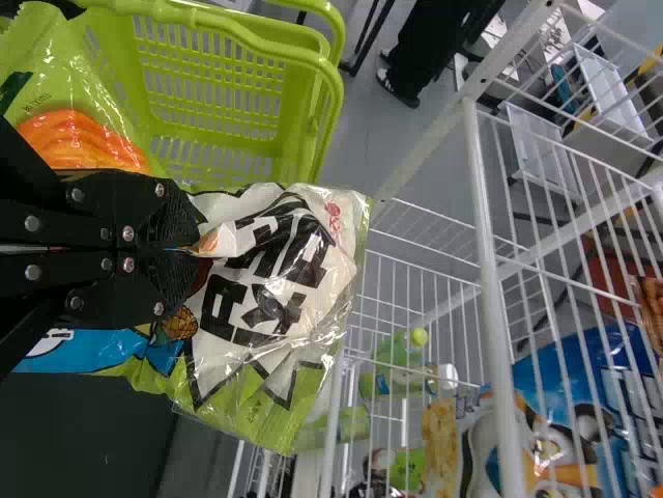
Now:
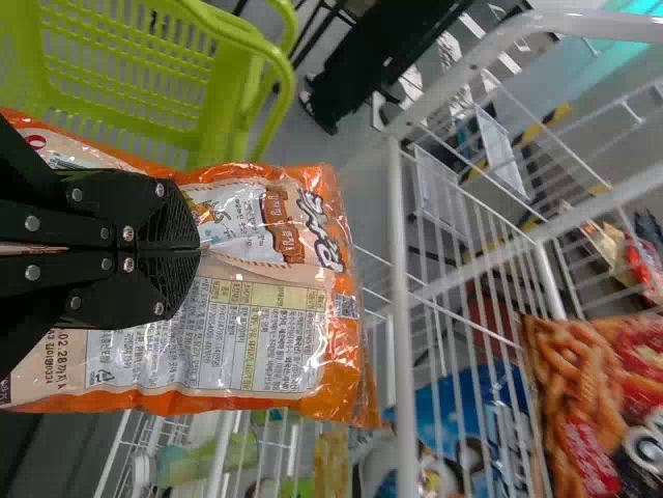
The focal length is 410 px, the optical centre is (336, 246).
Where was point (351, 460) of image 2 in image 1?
[460, 428]
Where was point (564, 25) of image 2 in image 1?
out of view
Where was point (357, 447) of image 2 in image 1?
[465, 416]
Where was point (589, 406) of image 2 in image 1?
out of view
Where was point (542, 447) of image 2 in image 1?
out of view
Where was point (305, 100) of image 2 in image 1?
[382, 77]
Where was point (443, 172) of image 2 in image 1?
[543, 128]
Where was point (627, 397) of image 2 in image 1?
out of view
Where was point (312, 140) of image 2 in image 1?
[394, 117]
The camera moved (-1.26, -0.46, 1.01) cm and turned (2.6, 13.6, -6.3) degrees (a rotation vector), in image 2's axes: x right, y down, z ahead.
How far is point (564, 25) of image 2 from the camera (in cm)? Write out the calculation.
Same point in image 1: out of view, so can't triangulate
Estimated depth ≈ 31.1 cm
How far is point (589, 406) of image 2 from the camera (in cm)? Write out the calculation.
Same point in image 1: out of view, so can't triangulate
Estimated depth ≈ 30.6 cm
